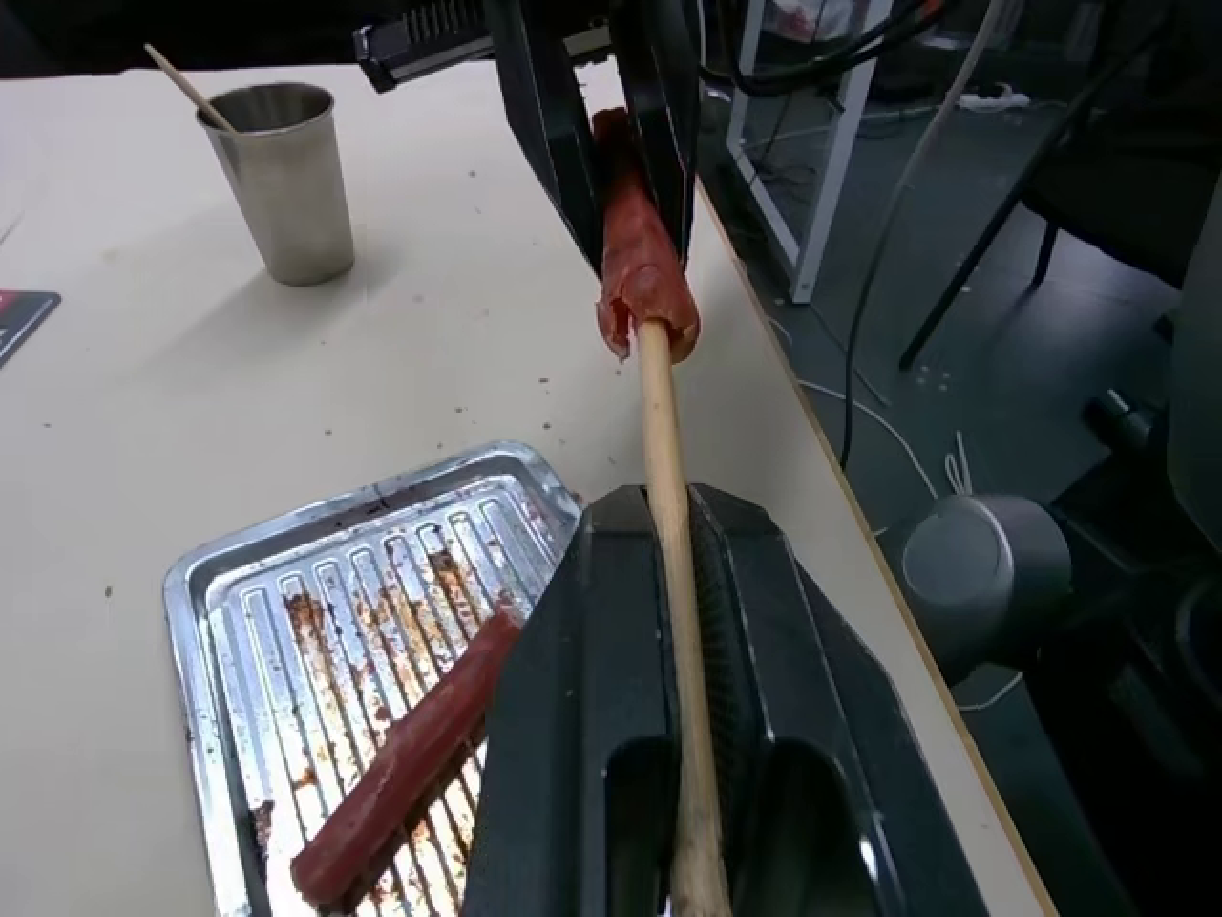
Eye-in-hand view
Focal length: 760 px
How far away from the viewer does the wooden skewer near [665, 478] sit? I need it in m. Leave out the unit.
0.093
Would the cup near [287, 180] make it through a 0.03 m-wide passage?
Nope
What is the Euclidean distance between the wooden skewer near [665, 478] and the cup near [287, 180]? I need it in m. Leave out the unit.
0.341
